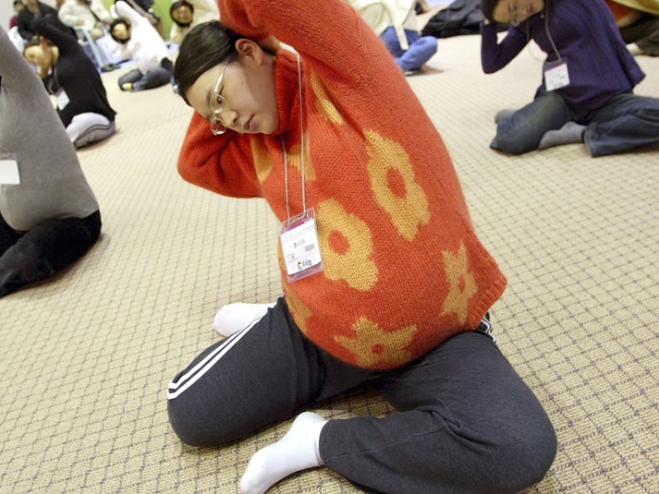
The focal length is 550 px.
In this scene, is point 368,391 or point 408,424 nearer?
point 408,424

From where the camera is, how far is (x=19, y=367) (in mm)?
1381

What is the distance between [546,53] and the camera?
80.4 inches

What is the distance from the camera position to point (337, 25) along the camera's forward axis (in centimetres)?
74

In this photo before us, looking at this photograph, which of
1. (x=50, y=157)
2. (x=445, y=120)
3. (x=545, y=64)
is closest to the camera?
(x=50, y=157)

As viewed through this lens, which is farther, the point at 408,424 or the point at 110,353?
the point at 110,353

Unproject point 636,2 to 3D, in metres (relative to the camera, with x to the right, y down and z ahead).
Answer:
(1.50, -1.20, 2.82)

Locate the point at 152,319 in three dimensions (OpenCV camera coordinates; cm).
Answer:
(-48, 20, 148)

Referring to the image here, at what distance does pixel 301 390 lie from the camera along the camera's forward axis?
102cm

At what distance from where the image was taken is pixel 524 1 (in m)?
1.89

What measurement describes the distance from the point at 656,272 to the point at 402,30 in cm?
248

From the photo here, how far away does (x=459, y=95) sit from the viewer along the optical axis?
2.91 meters

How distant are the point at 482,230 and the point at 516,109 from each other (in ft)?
3.74

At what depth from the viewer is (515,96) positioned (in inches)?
108

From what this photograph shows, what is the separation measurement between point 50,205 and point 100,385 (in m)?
0.80

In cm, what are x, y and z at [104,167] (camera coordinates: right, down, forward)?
(-120, -43, 285)

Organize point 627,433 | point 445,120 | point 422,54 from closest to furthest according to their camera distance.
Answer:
1. point 627,433
2. point 445,120
3. point 422,54

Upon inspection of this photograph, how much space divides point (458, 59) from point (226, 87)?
321 centimetres

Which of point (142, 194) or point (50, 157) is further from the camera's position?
point (142, 194)

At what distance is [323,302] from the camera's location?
0.87 metres

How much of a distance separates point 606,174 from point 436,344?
1.21 m

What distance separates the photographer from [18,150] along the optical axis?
1681mm

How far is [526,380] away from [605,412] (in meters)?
0.13
